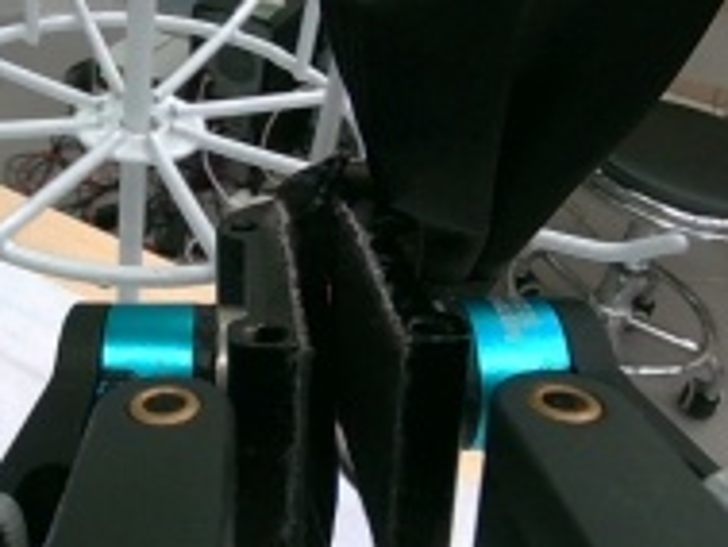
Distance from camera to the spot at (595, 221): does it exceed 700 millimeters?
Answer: yes
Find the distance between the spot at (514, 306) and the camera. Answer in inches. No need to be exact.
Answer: roughly 4 inches
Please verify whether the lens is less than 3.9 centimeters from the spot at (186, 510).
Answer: no
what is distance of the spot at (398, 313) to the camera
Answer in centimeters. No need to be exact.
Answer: roughly 8 centimeters
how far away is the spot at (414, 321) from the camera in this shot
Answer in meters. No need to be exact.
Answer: roughly 0.08 meters
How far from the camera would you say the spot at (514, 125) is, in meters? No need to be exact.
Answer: roughly 0.09 meters
